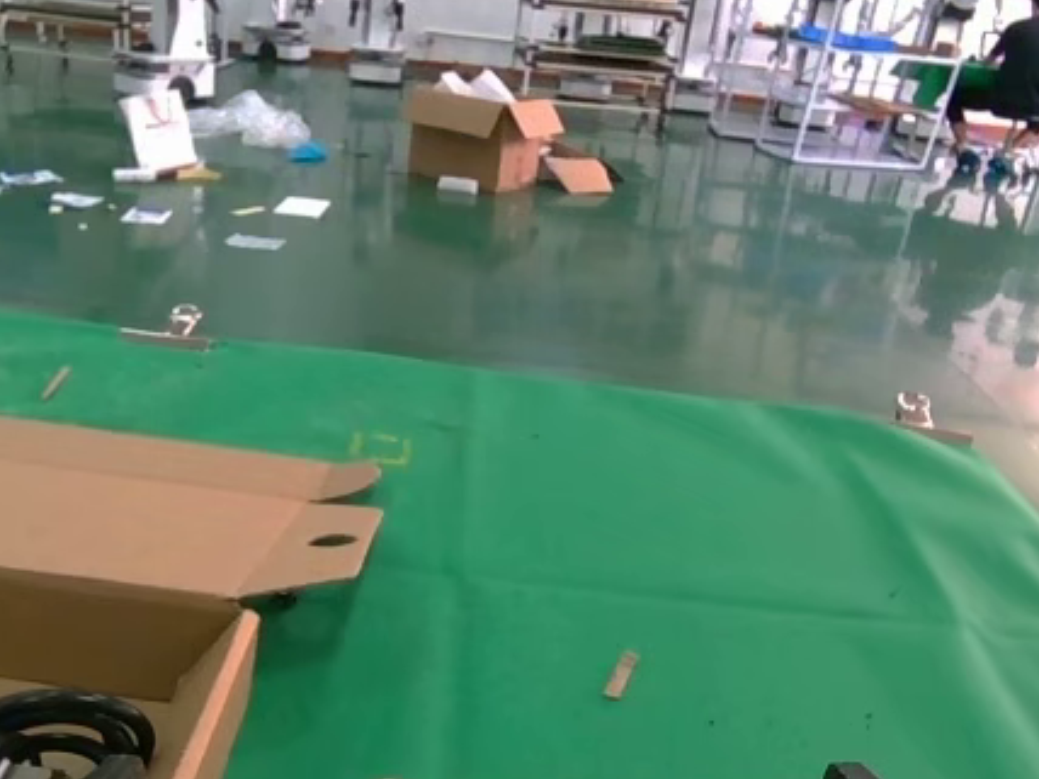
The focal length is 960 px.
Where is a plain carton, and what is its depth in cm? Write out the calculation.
Position in the image: (474, 139)
Endpoints: (410, 135), (540, 149)
Apparent size = √((540 - 410)² + (149 - 135)²) = 131 px
Actual size ≈ 59.0 cm
Depth = focal length × actual size / apparent size = 960 × 59.0 / 131 = 432.4 cm
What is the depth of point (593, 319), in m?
3.083
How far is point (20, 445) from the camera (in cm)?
58.0
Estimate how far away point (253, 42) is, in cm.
587.8
